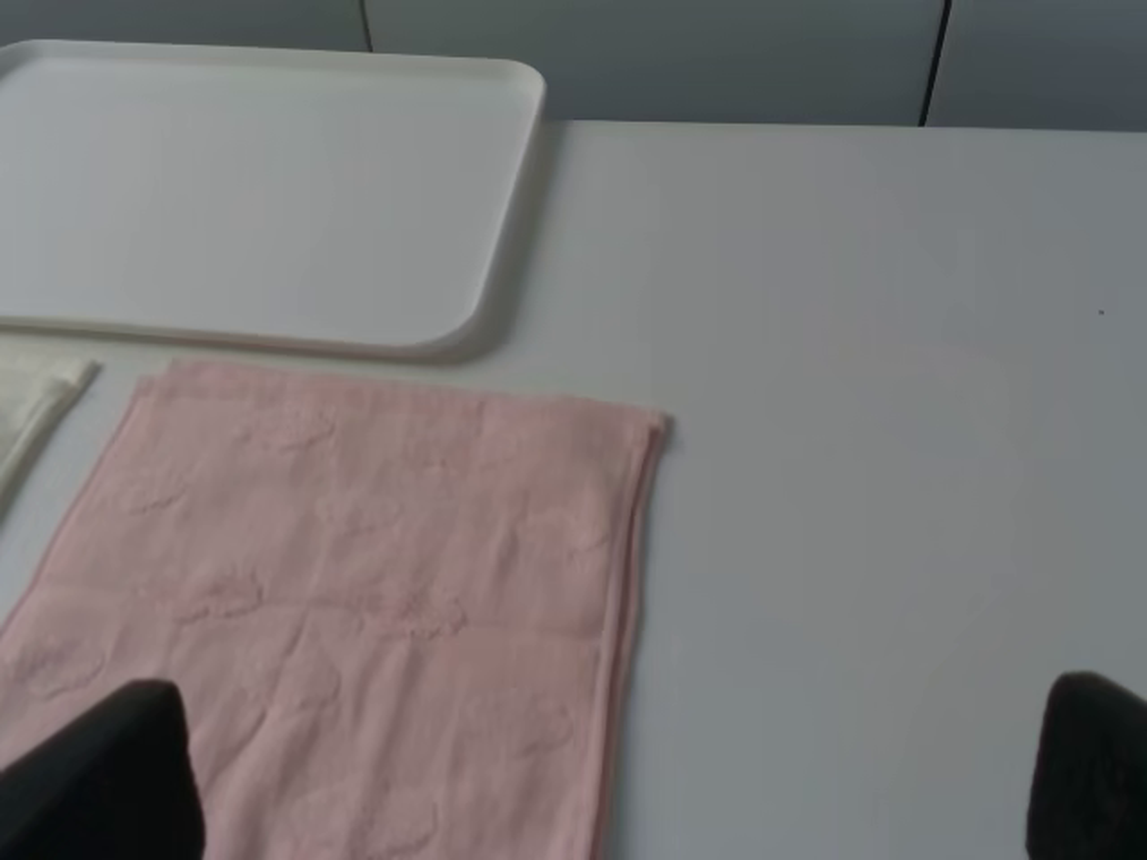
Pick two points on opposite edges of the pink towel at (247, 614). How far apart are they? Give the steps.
Real span ≈ 24.0 cm
Edges: (28, 593), (629, 653)
Span in pixels = √((629 - 28)² + (653 - 593)²) = 604 px
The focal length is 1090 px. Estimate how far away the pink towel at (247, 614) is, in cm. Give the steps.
Distance = focal length · real span / span in pixels = 1090 · 24.0 / 604 = 43.3 cm
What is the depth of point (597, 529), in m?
0.457
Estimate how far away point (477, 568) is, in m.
0.444
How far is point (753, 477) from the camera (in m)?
0.476
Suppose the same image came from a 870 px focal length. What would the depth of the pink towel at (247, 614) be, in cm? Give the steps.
Distance = focal length · real span / span in pixels = 870 · 24.0 / 604 = 34.6 cm
